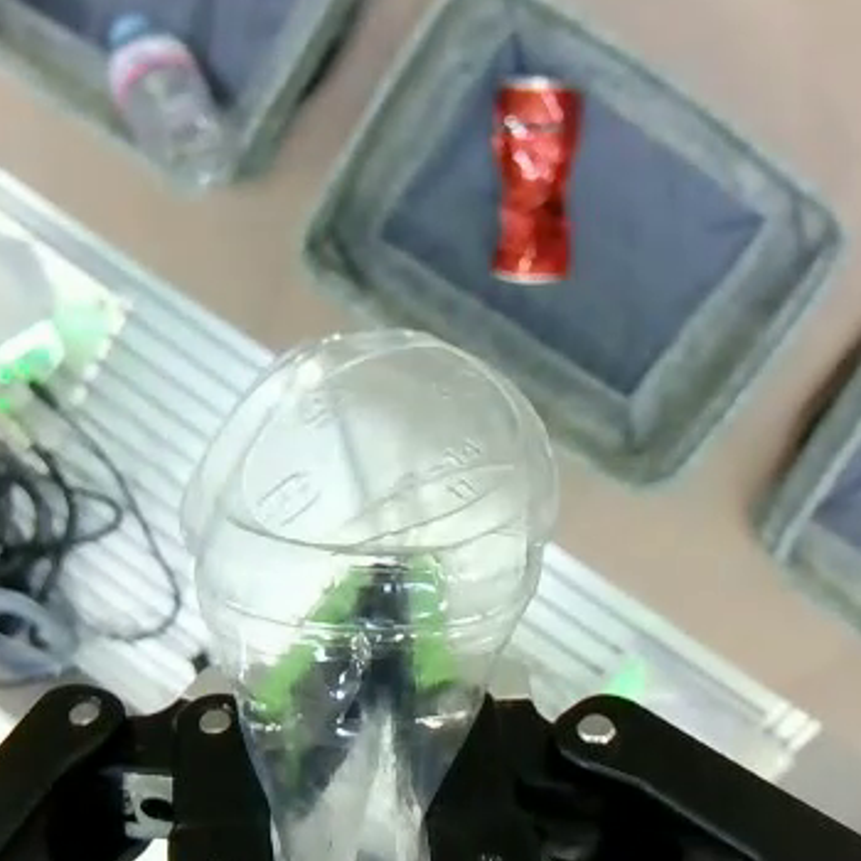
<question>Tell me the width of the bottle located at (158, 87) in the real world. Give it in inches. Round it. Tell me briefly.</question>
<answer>To grasp the bottle located at (158, 87), the gripper must open about 2 in.</answer>
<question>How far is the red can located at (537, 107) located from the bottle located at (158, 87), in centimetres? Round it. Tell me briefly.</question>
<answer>Straight-line distance, the red can located at (537, 107) to the bottle located at (158, 87): 23 cm.</answer>
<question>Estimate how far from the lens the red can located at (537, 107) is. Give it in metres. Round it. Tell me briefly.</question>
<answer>The red can located at (537, 107) appears at a camera distance of 0.51 m.</answer>
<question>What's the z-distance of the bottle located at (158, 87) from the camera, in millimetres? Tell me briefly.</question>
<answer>From the lens, the bottle located at (158, 87) is about 512 mm away.</answer>
